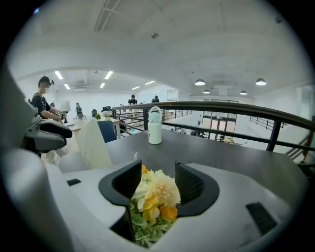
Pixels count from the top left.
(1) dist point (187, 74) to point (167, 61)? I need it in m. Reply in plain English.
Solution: Point (187, 74) and point (167, 61) are 2.04 m apart.
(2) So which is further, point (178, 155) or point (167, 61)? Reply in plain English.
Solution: Of point (178, 155) and point (167, 61), the more distant from the viewpoint is point (167, 61).
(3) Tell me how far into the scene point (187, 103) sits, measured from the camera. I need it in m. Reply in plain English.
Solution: Point (187, 103) appears at a camera distance of 0.62 m.
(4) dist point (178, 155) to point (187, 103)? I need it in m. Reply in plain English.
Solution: Point (187, 103) lies at a distance from point (178, 155) of about 0.48 m.
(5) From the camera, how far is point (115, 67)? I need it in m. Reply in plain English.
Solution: Along the camera's viewing axis, point (115, 67) is 1.73 m out.
